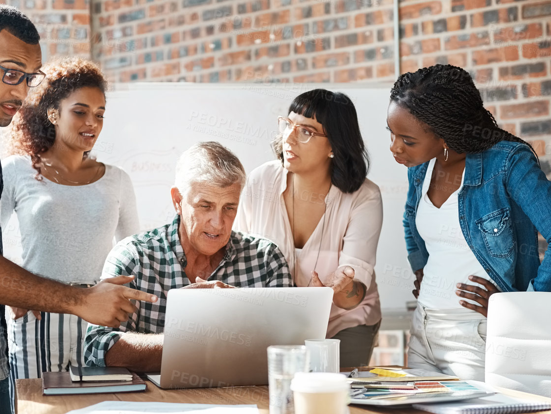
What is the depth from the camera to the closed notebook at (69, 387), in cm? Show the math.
Opposite edges: (42, 383), (145, 383)
Real size across the line of sight ≈ 21.3 cm
Size in the image = 145 − 42 = 103 px
Focal length ≈ 680 px
Depth = focal length × real size / size in the image = 680 × 21.3 / 103 = 140.6 cm
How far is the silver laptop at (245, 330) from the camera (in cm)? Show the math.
Opposite edges: (164, 338), (326, 334)
Real size across the line of sight ≈ 33.1 cm
Size in the image = √((326 − 164)² + (338 − 334)²) = 162 px
Depth = focal length × real size / size in the image = 680 × 33.1 / 162 = 138.9 cm
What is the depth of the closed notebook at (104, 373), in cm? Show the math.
Opposite edges: (69, 373), (131, 373)
Real size across the line of sight ≈ 13.4 cm
Size in the image = 131 − 69 = 62 px
Depth = focal length × real size / size in the image = 680 × 13.4 / 62 = 147.0 cm
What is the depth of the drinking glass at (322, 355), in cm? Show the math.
Opposite edges: (306, 355), (339, 355)
Real size across the line of sight ≈ 6.0 cm
Size in the image = 339 − 306 = 33 px
Depth = focal length × real size / size in the image = 680 × 6.0 / 33 = 123.6 cm
